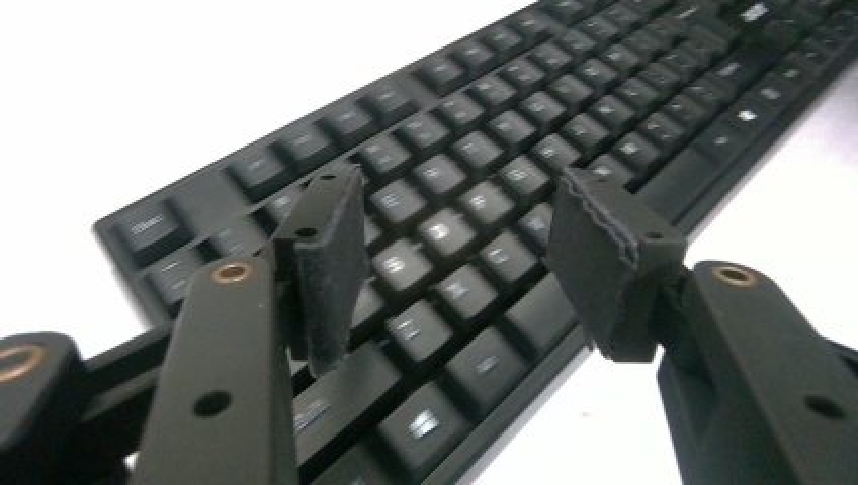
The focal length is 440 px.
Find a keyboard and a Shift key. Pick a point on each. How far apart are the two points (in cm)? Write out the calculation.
Keyboard: pixel (644, 91), depth ≈ 18.7 cm
Shift key: pixel (338, 407), depth ≈ 11.3 cm
Difference in the image plane ≈ 15.8 cm
Depth difference = 18.7 - 11.3 = 7.4 cm
Straight-line distance = sqrt(difference in the image plane^2 + depth difference^2) = sqrt(15.8^2 + 7.4^2) = 17.4 cm
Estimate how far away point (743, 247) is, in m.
0.175
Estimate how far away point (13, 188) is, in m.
0.158
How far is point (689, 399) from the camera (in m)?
0.069
